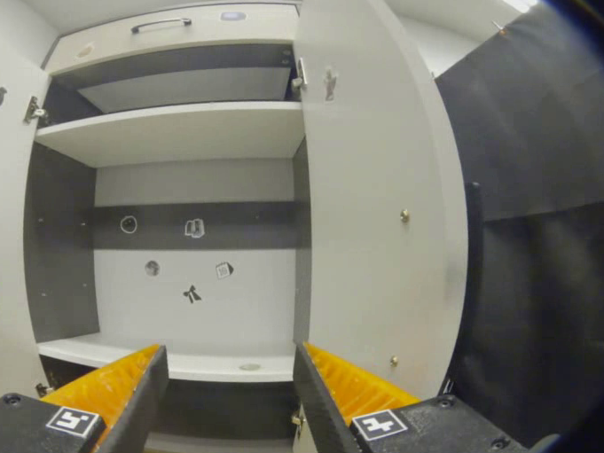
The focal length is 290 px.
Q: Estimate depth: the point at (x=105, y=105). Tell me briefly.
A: Somewhere near 20.4 inches.
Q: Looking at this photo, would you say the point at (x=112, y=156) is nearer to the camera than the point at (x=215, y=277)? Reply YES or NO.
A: YES
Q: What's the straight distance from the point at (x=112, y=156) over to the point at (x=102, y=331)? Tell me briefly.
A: 21.2 inches
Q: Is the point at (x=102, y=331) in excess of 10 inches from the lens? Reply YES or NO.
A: YES
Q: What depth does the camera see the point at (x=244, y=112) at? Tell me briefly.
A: 15.4 inches, roughly.
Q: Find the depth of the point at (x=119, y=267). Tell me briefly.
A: Maybe 24.0 inches.
